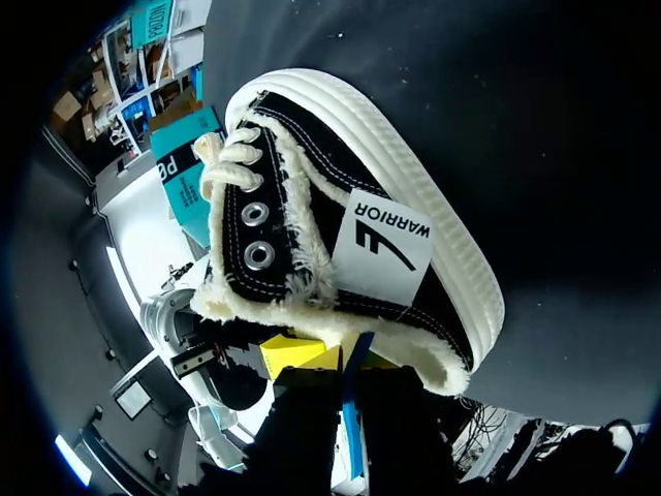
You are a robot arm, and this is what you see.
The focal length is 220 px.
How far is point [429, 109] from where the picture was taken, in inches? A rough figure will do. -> The z-distance from the camera to point [429, 109] is 3in.
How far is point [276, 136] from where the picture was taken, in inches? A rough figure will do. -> The z-distance from the camera to point [276, 136] is 4in.
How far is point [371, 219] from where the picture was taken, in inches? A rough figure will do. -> The z-distance from the camera to point [371, 219] is 3in.
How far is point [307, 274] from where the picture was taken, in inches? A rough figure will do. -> The z-distance from the camera to point [307, 274] is 3in.
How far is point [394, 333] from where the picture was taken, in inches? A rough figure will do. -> The z-distance from the camera to point [394, 333] is 3in.
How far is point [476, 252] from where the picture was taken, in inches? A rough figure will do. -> The z-distance from the camera to point [476, 252] is 4in.
